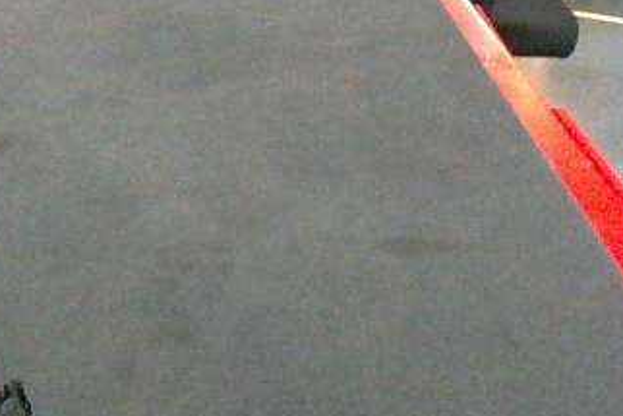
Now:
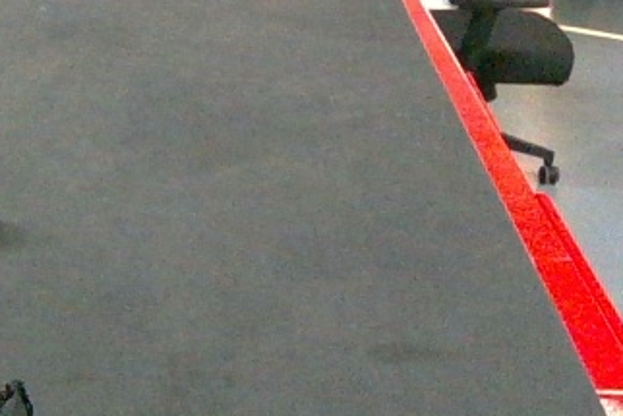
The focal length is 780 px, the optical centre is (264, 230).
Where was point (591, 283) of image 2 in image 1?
[614, 185]
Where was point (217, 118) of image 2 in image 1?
[214, 45]
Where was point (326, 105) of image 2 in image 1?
[328, 34]
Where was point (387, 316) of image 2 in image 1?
[397, 214]
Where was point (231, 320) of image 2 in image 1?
[227, 217]
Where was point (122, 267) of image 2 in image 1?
[111, 171]
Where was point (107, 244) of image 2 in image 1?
[95, 151]
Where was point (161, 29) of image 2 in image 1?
out of view
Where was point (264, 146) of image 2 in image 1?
[263, 68]
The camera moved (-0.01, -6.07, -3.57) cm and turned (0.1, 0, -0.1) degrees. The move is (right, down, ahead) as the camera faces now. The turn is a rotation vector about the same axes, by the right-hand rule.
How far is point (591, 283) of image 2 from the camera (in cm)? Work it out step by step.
Same point in image 1: (614, 185)
Lens distortion: small
Corrected for the turn = (614, 185) rotated by (-0.1, 0, 0.1) degrees = (614, 187)
Disparity in y = 187 - 283 = -96 px
Pixels from centre = 187 - 230 = -43 px
Depth = (focal length × move down - pixels from centre × move ahead) / disparity = (780 × (-6.07) - (-43) × (-3.57)) / (-96) = (-4734.6 - 153.51) / (-96) = -4888.11 / (-96) = 50.9 cm
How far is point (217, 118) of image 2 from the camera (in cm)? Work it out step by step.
Same point in image 1: (214, 45)
Lens distortion: small
Corrected for the turn = (214, 45) rotated by (-0.1, 0, 0.1) degrees = (214, 46)
Disparity in y = 46 - 118 = -72 px
Pixels from centre = 46 - 230 = -184 px
Depth = (focal length × move down - pixels from centre × move ahead) / disparity = (780 × (-6.07) - (-184) × (-3.57)) / (-72) = (-4734.6 - 656.88) / (-72) = -5391.48 / (-72) = 74.9 cm
